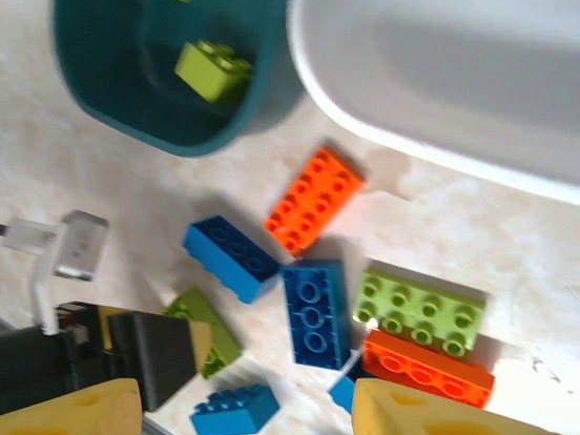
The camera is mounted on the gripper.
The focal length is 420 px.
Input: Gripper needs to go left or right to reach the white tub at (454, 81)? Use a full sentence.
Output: Aligning the TCP with the white tub at (454, 81) requires a shift to the right.
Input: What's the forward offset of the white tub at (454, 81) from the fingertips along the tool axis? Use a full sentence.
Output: Along where the gripper points, the separation between its tips and the white tub at (454, 81) is 13.6cm.
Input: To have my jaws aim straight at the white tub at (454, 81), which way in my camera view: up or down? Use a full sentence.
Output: In the wrist camera frame, the gripper points at the white tub at (454, 81) by going up.
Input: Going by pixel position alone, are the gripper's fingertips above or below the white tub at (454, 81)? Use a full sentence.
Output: The gripper's fingertips appear below the white tub at (454, 81) in the 2D image.
